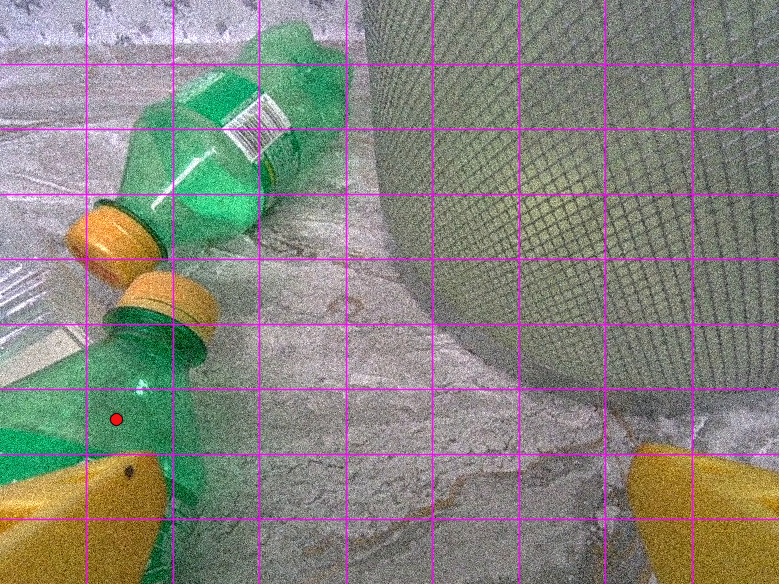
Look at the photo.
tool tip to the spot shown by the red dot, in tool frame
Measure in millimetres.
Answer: left by 63, up by 1, forward by 14
